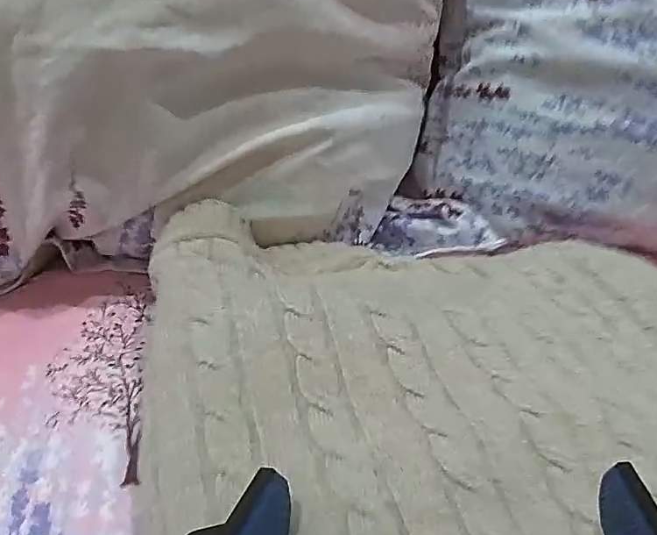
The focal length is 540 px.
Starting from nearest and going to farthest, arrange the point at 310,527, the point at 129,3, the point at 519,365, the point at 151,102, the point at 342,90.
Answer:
the point at 310,527 < the point at 519,365 < the point at 129,3 < the point at 151,102 < the point at 342,90

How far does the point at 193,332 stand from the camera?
16.5cm

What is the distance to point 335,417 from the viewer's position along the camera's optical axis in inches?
5.70

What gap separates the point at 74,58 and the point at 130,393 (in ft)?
0.45

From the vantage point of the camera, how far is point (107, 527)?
0.16 meters

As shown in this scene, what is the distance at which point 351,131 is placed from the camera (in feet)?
0.86

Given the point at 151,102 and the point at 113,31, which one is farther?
the point at 151,102

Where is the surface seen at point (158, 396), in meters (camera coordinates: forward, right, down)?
(0.150, -0.051, 0.036)

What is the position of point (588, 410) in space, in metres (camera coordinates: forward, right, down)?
(0.148, 0.079, 0.043)

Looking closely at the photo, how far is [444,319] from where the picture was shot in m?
0.19

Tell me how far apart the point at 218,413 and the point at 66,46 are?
16.0cm

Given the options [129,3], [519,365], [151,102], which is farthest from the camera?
[151,102]

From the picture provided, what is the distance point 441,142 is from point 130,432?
0.23m

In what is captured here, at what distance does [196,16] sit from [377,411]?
0.568 ft

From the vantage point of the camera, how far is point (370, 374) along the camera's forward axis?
16.0cm

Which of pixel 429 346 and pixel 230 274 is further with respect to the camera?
pixel 230 274

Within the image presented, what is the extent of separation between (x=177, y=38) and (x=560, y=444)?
208 mm

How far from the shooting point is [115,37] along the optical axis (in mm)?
196

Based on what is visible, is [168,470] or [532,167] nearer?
[168,470]

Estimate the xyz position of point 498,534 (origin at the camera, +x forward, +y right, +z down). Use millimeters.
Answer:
(115, 40, 65)

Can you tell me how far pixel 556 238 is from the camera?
306 mm

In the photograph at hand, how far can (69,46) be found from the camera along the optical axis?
7.54 inches

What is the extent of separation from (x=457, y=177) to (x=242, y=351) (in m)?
0.19
